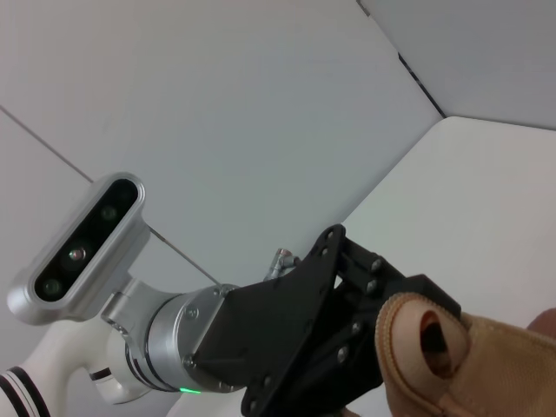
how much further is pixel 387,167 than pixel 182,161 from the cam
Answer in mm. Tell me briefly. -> About 103mm further away.
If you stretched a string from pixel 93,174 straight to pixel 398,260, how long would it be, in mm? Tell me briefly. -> Somewhere around 383mm.
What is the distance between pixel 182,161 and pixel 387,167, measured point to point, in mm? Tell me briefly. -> approx 306mm
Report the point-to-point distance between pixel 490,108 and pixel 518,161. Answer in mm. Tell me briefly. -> approx 111mm
